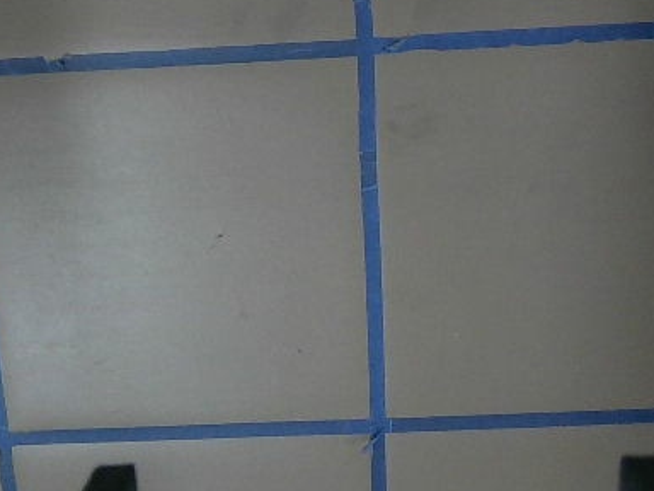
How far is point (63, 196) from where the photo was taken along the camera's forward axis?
48.4cm

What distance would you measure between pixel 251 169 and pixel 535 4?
0.193 metres

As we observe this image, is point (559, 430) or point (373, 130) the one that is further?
point (559, 430)

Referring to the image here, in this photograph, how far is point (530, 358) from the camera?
0.505 meters

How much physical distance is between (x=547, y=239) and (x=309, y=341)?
160mm

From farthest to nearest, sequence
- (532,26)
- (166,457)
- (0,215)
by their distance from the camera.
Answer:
(166,457) > (0,215) > (532,26)

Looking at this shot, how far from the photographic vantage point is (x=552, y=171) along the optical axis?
1.561 feet

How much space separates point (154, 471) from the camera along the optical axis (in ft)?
1.735

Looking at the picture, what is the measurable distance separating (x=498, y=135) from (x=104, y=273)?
0.256 m

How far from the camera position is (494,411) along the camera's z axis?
51.4cm

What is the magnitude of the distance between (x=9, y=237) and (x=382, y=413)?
10.22 inches

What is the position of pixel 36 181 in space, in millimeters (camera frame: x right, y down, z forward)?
(-178, -39, 482)

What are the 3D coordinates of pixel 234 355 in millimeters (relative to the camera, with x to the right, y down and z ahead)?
(-59, 70, 508)

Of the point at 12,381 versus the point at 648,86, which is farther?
the point at 12,381

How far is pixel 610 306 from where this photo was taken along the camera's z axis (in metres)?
0.496

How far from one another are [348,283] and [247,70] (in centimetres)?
14.4

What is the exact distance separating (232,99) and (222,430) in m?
0.213

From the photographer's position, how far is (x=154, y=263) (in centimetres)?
49.4

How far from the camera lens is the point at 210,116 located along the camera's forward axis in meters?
0.471

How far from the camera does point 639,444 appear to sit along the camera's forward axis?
51.8cm

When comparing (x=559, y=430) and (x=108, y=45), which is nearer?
(x=108, y=45)

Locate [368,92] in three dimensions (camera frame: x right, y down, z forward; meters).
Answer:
(0.025, -0.091, 0.466)

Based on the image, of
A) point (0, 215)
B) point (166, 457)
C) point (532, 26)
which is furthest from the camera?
point (166, 457)
